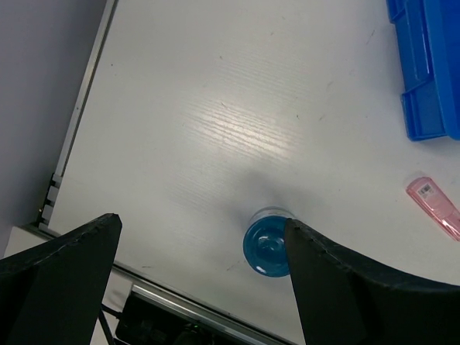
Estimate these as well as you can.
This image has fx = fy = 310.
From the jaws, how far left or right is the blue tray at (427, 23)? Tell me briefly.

Measured left/right from the fingertips, the blue tray at (427, 23) sits 19 cm right.

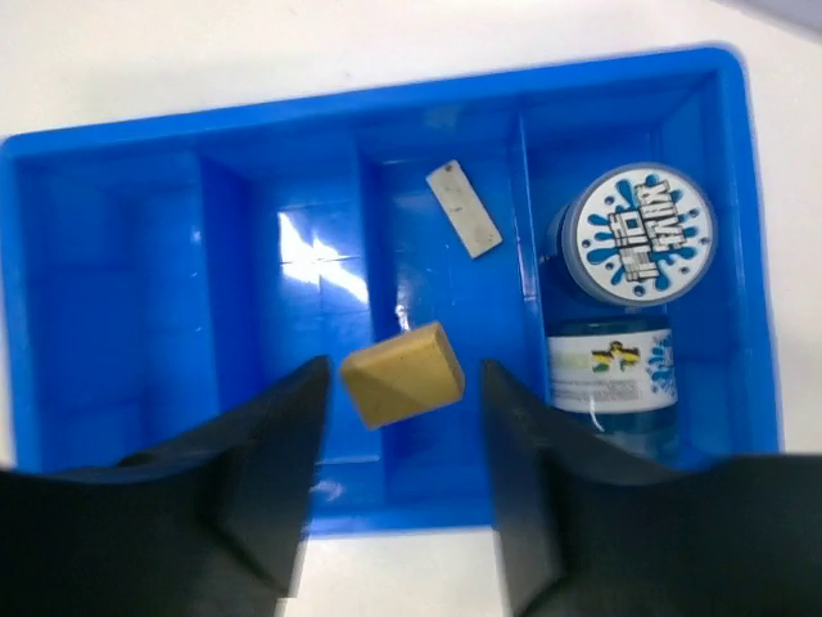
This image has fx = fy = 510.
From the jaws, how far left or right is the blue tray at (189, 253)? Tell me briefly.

Measured left/right from the fingertips, the blue tray at (189, 253) sits 14 cm left.

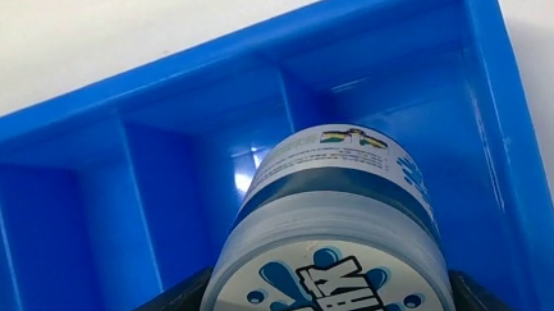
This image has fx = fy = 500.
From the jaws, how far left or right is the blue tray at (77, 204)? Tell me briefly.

Measured left/right from the fingertips, the blue tray at (77, 204) sits 16 cm left.

